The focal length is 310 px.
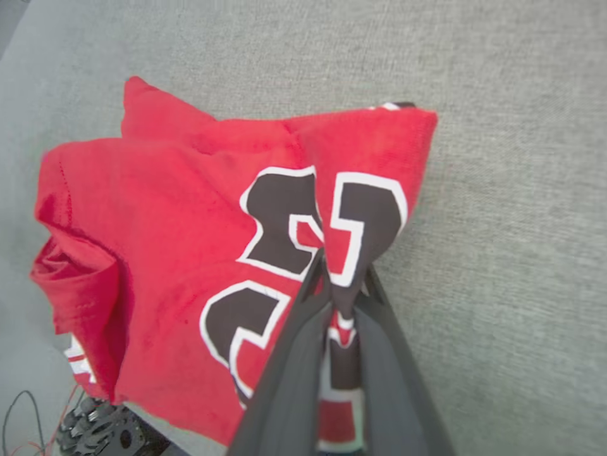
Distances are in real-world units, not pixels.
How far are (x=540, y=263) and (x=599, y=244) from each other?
20 mm

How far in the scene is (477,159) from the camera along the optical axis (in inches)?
4.73

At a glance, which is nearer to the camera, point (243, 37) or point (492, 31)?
point (492, 31)

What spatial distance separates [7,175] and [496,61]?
0.44 m

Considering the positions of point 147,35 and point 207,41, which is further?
point 147,35

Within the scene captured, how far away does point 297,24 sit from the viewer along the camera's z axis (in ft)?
0.58

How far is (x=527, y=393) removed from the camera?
10.3 centimetres

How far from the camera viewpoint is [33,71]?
349 mm

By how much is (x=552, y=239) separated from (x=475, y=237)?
0.03 m

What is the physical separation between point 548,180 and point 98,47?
1.152 ft

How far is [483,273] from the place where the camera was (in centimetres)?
11.4

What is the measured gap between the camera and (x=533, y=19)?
0.12m

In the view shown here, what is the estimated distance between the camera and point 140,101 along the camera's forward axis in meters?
0.19

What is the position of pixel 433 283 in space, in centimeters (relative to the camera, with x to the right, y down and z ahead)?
(5.3, 2.3, 12.2)

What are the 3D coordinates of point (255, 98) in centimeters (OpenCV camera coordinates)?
(-2.7, -7.4, 17.9)

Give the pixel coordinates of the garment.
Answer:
(167,209)

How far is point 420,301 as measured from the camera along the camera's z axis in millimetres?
124

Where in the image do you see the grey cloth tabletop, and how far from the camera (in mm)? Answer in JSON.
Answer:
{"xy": [559, 189], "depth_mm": 106}

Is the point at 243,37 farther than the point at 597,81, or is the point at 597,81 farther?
the point at 243,37
